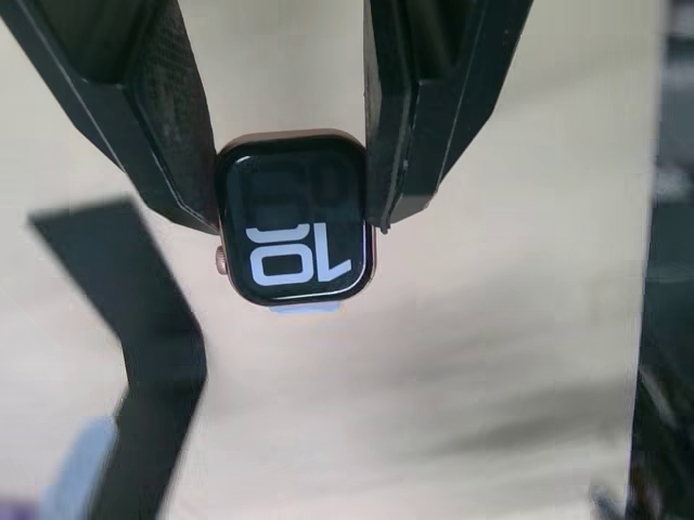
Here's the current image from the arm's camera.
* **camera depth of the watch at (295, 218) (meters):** 0.093
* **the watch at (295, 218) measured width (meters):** 0.032
